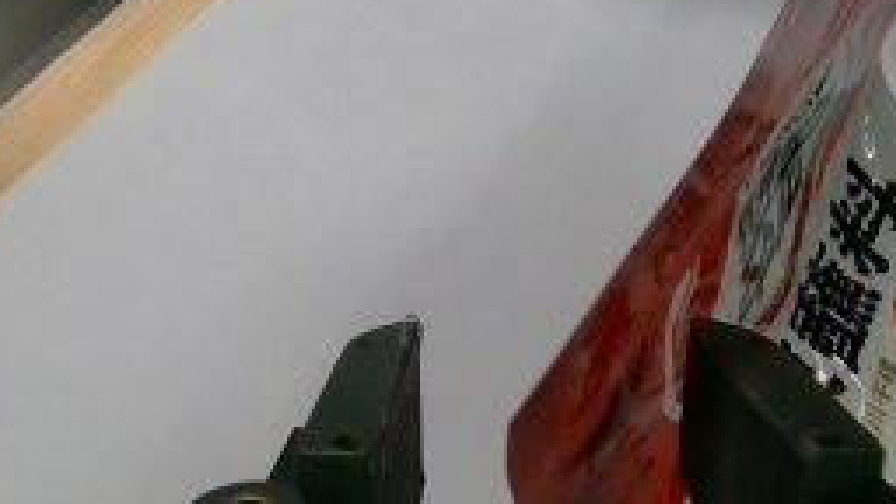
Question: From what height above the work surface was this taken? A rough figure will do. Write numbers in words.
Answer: Twenty-four centimetres

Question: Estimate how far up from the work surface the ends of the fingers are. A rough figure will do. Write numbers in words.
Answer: Thirteen centimetres

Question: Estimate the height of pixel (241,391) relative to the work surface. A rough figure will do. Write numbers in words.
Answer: Zero centimetres

